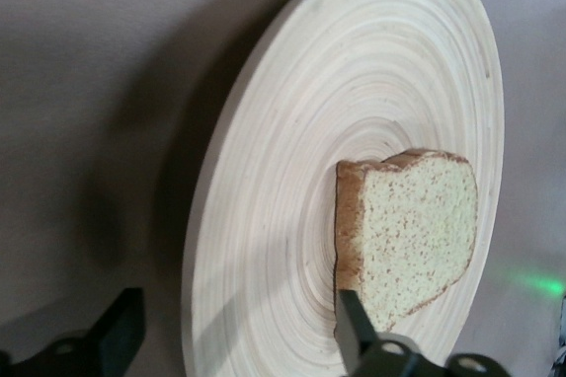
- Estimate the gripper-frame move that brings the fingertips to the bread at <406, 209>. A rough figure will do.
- It needs 4 inches to the right, 1 inch up and 3 inches forward.
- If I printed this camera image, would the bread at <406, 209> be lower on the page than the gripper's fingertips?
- No.
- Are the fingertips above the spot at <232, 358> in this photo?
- Yes.
